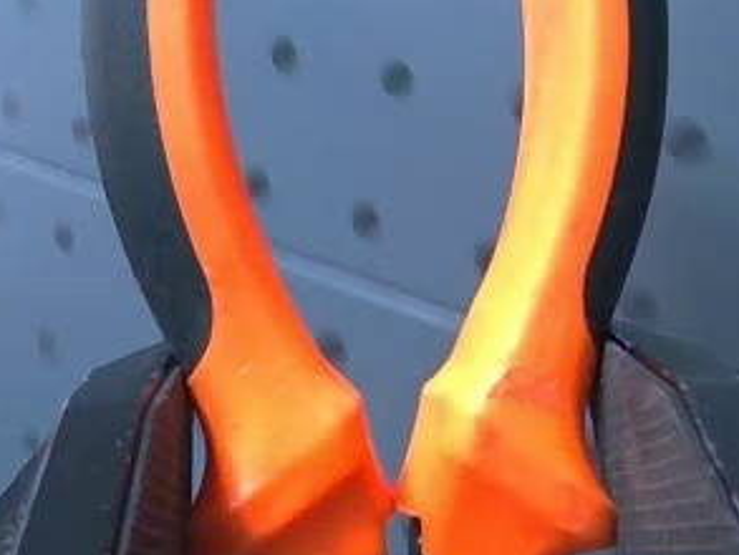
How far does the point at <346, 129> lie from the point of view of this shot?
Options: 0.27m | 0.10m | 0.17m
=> 0.17m
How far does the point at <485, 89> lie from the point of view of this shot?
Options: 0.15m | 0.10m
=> 0.15m
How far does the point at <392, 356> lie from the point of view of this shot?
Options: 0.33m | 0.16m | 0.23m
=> 0.16m
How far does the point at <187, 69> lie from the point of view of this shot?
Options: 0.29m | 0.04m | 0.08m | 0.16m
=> 0.08m
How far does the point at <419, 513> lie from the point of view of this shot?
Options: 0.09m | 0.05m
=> 0.09m
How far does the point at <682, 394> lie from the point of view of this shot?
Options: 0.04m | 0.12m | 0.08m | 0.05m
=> 0.08m
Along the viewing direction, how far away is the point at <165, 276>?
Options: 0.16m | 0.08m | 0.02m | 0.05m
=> 0.08m
